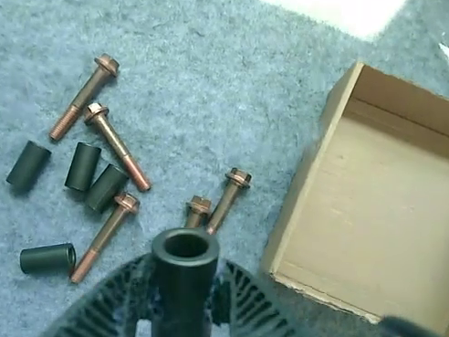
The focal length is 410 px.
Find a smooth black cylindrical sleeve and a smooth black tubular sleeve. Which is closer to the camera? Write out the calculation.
Smooth black cylindrical sleeve: at (34, 158), depth: about 29.9 cm
Smooth black tubular sleeve: at (182, 318), depth: about 11.4 cm
Depths: 11.4 < 29.9
Answer: smooth black tubular sleeve
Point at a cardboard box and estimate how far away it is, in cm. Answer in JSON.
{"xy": [379, 236], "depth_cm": 30.8}
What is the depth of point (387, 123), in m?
0.318
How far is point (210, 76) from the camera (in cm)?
32.2
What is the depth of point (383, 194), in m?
0.312
